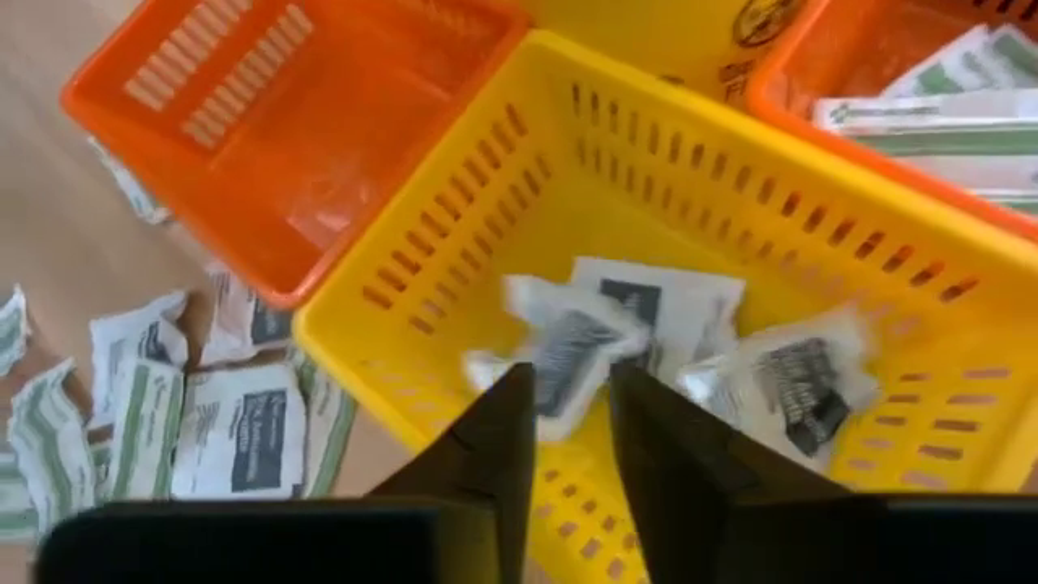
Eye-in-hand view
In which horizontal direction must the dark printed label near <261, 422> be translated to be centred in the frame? right
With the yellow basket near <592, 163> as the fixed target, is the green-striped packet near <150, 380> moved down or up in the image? up
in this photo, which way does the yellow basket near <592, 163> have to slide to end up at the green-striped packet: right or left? left
